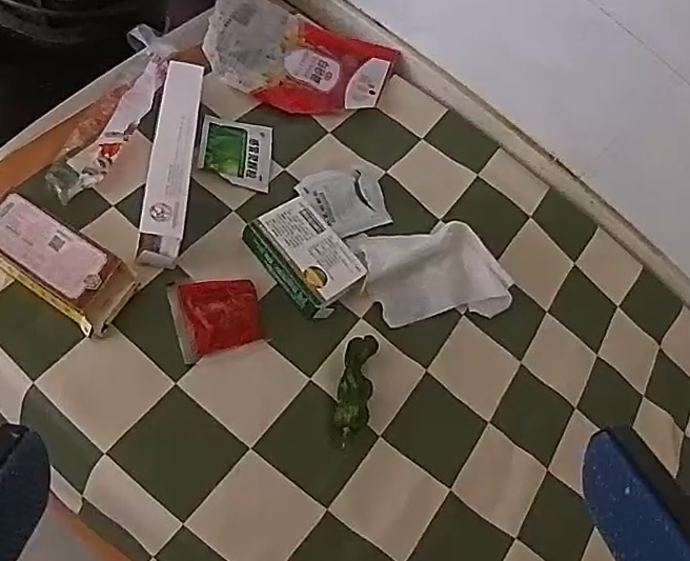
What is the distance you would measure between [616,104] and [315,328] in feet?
1.365

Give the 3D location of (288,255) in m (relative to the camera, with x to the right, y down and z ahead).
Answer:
(-0.049, -0.022, 0.567)

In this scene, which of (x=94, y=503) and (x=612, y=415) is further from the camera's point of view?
(x=612, y=415)

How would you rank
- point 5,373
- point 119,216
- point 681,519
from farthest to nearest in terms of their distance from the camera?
point 119,216 → point 5,373 → point 681,519

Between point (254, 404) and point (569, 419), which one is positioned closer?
point (254, 404)

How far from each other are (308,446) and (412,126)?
1.300 feet

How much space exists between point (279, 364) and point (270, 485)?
105mm

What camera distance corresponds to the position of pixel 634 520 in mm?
97

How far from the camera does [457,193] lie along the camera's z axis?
27.66 inches

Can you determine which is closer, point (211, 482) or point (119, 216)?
point (211, 482)

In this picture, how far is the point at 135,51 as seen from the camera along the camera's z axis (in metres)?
0.640

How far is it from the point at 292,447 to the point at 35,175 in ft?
1.088

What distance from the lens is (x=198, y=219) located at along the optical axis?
0.580 meters

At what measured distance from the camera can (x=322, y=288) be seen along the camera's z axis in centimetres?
56.5

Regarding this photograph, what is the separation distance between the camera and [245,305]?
1.783ft

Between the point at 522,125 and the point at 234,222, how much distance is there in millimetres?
376

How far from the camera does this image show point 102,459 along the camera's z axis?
1.474 ft

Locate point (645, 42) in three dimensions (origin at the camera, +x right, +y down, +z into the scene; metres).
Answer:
(0.319, -0.243, 0.593)

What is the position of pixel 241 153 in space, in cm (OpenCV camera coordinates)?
(-10.3, -12.7, 63.1)

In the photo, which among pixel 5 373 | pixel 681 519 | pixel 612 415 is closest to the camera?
pixel 681 519

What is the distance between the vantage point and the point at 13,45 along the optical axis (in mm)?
593

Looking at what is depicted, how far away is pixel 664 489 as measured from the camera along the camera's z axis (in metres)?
0.093

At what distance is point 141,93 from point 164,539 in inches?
16.58
